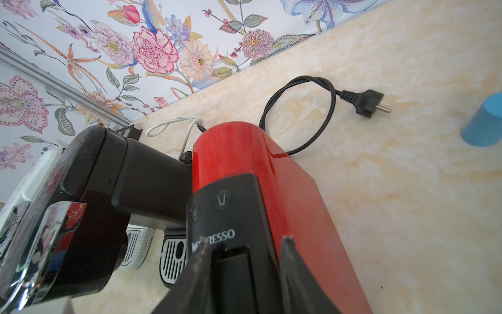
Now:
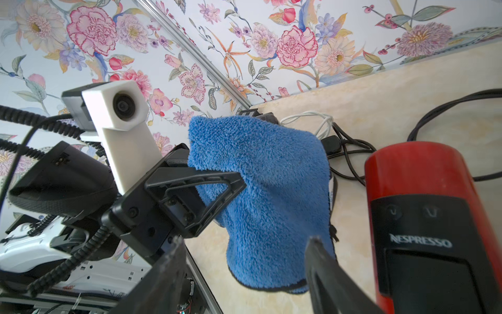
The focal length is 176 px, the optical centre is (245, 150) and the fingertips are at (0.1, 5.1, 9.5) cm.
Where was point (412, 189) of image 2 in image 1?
[213, 177]
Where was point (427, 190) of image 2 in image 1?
[221, 174]
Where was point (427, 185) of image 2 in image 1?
[222, 168]
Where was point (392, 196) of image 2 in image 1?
[196, 192]
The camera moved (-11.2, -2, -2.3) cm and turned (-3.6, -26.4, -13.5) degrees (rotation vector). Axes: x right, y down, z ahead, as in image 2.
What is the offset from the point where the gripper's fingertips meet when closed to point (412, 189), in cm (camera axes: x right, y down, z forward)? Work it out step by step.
Same point in image 1: (213, 177)
Lens distortion: small
With the camera's turn undone = (213, 177) rotated by (3.6, 26.4, 13.5) degrees = (291, 168)
Disparity in x = 291 − 412 = -121 px
Pixels from centre = 291 − 245 = 46 px
Depth = (focal length × move right − pixels from centre × move ahead) / disparity = (176 × (-11.2) − 46 × (-2.3)) / (-121) = (-1971.2 − (-105.8)) / (-121) = -1865.4 / (-121) = 15.4 cm
Right of the camera ≈ 14.8 cm
Down from the camera ≈ 3.2 cm
From the fingertips = (right, down, depth) − fingertips = (14.8, 3.2, 15.4) − (0.1, 5.1, 9.5) = (14.7, -1.9, 5.9) cm
Would closing now pinch that exact spot? no
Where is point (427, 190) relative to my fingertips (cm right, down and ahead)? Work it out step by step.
Same point in image 1: (221, 174)
Lens distortion: small
With the camera's turn undone = (221, 174) rotated by (3.6, 26.4, 13.5) degrees = (300, 167)
Disparity in x = 300 − 427 = -127 px
Pixels from centre = 300 − 245 = 55 px
Depth = (focal length × move right − pixels from centre × move ahead) / disparity = (176 × (-11.2) − 55 × (-2.3)) / (-127) = (-1971.2 − (-126.5)) / (-127) = -1844.7 / (-127) = 14.5 cm
Right of the camera ≈ 15.1 cm
Down from the camera ≈ 3.1 cm
From the fingertips = (right, down, depth) − fingertips = (15.1, 3.1, 14.5) − (0.1, 5.1, 9.5) = (15.0, -2.0, 5.0) cm
Would closing now pinch that exact spot? no
